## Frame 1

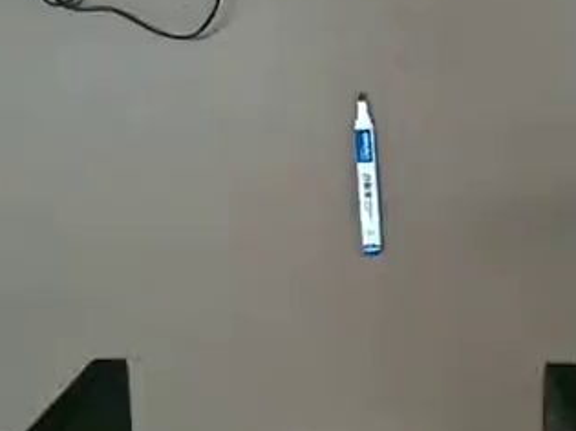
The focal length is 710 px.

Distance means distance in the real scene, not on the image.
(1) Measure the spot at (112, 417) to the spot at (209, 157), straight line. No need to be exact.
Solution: ~493 mm
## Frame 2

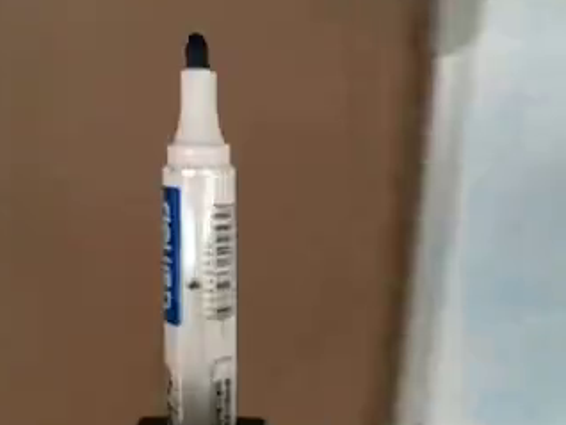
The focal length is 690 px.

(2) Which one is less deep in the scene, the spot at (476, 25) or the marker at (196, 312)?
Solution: the marker at (196, 312)
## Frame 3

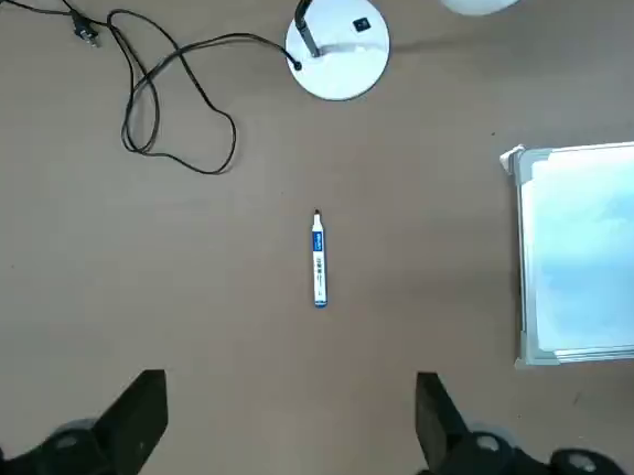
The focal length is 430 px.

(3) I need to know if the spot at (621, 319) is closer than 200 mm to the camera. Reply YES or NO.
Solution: NO
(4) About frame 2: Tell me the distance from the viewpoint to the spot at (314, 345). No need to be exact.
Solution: ~379 mm
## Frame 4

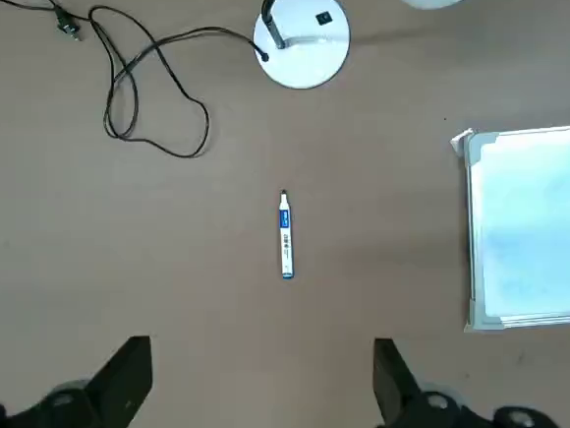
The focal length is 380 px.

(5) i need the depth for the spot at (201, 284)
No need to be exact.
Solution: ~606 mm
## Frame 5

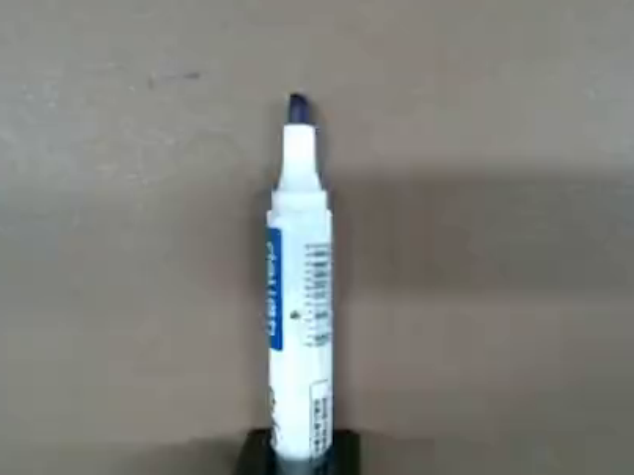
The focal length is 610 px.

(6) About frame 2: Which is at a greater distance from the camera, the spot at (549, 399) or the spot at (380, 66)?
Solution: the spot at (549, 399)
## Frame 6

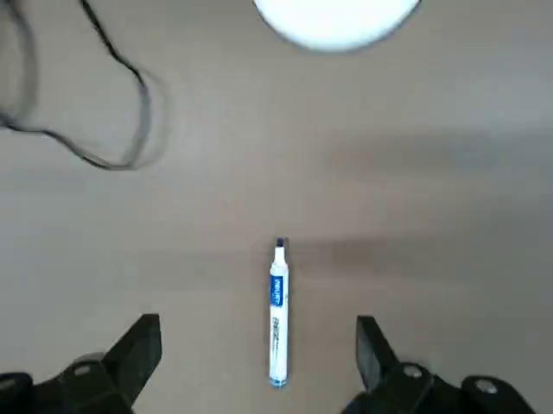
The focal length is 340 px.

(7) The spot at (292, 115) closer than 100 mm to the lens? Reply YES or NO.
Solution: NO
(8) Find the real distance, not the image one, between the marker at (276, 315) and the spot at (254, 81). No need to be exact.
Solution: ~202 mm
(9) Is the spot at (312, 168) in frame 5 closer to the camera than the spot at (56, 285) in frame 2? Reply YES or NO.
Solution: YES
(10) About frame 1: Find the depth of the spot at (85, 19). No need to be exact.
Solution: ~623 mm
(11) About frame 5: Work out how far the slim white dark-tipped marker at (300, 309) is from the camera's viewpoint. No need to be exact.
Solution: ~133 mm
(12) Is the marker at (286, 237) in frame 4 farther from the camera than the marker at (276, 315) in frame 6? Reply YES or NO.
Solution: YES
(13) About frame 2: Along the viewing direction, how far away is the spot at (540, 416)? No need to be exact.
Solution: ~384 mm
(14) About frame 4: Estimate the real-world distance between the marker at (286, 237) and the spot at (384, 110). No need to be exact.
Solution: ~240 mm
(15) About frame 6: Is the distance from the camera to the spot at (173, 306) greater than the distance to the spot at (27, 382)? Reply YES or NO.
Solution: YES
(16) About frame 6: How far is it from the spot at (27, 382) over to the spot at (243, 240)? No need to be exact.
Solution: ~216 mm
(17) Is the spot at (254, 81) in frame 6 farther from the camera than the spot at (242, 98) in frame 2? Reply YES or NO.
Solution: NO
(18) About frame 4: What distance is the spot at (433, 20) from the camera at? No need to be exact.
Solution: ~553 mm
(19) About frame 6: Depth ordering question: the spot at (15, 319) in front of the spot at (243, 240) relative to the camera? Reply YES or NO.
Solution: NO
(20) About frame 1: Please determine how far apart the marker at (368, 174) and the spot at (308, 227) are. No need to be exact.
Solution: ~71 mm
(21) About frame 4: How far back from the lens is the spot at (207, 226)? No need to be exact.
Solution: ~598 mm
